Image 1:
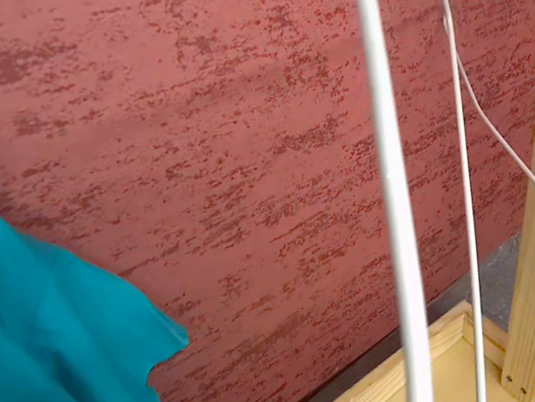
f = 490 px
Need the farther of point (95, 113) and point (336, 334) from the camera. point (336, 334)
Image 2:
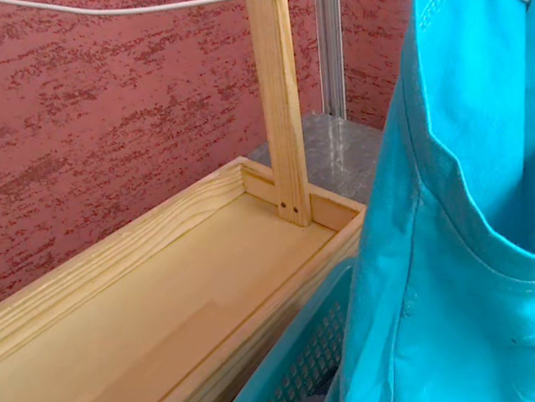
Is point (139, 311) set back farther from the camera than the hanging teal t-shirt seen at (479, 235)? yes
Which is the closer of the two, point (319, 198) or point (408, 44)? point (408, 44)
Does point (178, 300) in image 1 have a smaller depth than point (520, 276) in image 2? no
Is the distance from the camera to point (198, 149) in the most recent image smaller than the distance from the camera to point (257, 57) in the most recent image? no
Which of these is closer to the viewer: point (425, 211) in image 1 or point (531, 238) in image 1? point (531, 238) in image 1
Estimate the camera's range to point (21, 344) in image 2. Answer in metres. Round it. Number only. 0.59
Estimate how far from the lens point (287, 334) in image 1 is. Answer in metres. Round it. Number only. 0.54
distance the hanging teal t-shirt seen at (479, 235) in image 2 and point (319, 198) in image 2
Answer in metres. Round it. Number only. 0.49
